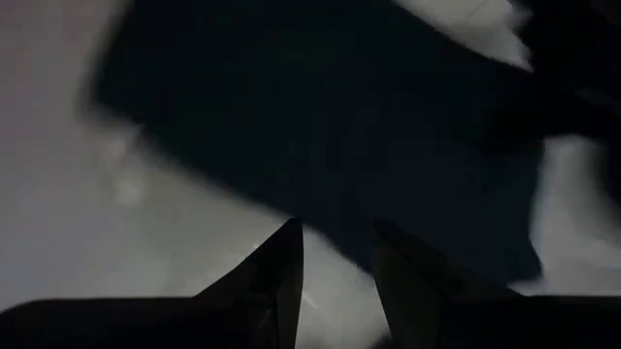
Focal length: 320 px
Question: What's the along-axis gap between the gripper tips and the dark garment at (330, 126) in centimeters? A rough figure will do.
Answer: 12

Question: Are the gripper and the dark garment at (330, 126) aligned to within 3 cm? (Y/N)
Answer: Y

